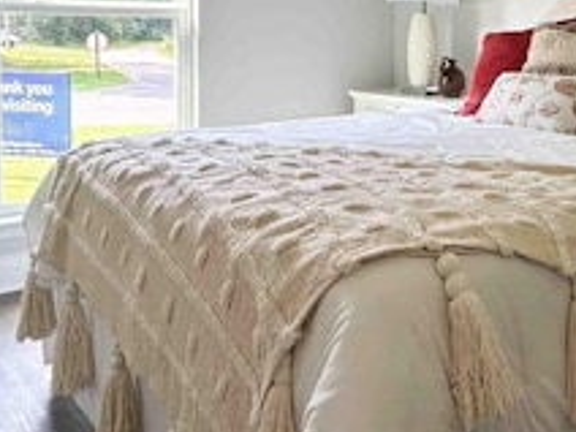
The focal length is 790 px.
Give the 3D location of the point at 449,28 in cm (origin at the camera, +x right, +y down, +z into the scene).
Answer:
(84, -97, 394)

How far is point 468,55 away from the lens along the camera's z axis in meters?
3.84

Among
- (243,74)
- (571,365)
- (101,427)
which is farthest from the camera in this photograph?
(243,74)

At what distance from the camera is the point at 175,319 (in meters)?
1.55

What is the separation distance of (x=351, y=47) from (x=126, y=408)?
278cm

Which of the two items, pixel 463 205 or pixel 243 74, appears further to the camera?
pixel 243 74

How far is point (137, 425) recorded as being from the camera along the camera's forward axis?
5.99 feet

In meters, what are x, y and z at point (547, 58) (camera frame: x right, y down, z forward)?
(0.91, -0.55, 2.64)

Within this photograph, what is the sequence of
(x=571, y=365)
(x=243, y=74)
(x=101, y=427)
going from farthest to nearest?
(x=243, y=74), (x=101, y=427), (x=571, y=365)

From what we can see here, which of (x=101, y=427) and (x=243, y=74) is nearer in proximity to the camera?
(x=101, y=427)

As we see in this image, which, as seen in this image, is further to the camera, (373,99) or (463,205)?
(373,99)

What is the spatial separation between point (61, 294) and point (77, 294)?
0.18 metres

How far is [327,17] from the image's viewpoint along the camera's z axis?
13.3 ft

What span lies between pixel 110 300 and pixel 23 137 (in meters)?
1.81

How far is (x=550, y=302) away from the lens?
1.27m

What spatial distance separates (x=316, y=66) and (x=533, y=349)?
2.98 m

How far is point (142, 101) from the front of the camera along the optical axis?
3.70 metres

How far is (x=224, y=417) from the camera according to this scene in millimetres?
1352

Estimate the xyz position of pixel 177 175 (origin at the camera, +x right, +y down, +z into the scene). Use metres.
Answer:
(-0.22, -0.09, 1.78)

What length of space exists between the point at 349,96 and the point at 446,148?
7.02 ft

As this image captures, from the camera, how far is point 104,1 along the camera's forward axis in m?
3.50

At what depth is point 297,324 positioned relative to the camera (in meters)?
1.16

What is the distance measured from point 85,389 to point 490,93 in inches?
62.6
